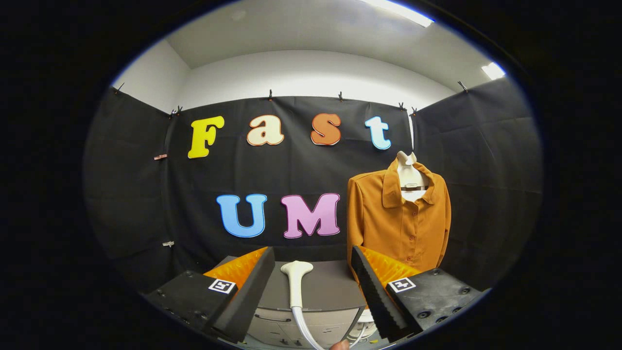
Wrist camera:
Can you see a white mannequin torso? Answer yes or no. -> Yes.
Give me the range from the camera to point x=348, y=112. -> About 100.9 cm.
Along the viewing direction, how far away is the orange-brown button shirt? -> About 42.8 cm.
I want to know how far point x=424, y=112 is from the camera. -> About 95.5 cm.
